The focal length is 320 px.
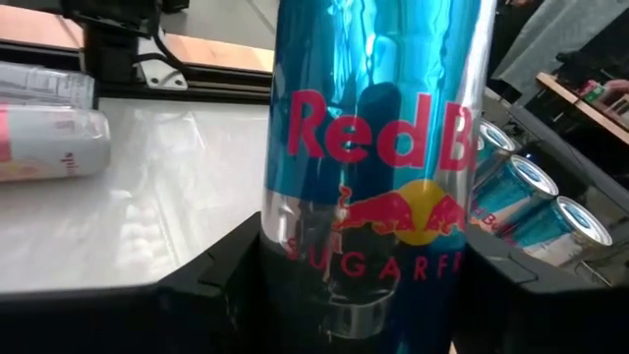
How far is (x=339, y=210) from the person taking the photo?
0.218 feet

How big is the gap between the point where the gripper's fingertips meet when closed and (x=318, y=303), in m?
0.04

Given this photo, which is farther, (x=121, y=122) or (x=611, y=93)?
(x=611, y=93)

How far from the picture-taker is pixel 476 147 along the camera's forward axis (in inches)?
2.92

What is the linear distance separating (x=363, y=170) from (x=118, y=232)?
11.53 inches

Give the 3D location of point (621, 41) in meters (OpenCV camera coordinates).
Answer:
(2.531, -1.098, 2.583)

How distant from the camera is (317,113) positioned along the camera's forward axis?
0.07 m

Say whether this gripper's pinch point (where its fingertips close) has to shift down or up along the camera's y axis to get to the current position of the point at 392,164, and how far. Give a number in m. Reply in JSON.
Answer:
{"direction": "up", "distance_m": 0.021}

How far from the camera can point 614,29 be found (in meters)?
2.68

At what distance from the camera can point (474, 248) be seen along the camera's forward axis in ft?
0.25

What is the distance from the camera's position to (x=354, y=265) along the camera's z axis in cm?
6.6

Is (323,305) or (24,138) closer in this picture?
(323,305)

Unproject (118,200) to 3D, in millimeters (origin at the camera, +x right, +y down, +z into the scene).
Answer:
(-189, 23, 307)

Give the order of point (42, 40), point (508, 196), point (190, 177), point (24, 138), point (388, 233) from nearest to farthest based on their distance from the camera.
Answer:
point (388, 233)
point (24, 138)
point (508, 196)
point (190, 177)
point (42, 40)

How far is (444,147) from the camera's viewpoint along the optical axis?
6.7 cm

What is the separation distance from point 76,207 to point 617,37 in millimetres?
3815

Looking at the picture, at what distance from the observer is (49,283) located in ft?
0.78

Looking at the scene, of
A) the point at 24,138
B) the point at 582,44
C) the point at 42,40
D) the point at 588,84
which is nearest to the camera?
the point at 24,138

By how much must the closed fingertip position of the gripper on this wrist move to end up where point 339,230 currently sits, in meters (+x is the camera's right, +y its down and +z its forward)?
(-0.005, -0.007, -0.043)

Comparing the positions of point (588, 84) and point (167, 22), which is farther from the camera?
point (588, 84)

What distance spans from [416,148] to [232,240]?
0.164 ft

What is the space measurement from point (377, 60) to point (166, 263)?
11.15 inches

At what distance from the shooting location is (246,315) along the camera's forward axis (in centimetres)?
6.6

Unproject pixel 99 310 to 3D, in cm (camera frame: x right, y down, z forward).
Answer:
(-2.3, 1.5, 3.4)

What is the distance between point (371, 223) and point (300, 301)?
0.076ft

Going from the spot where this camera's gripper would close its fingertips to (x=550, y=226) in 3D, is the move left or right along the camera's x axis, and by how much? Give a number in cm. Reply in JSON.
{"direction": "right", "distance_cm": 20.0}

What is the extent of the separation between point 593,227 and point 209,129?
43.2cm
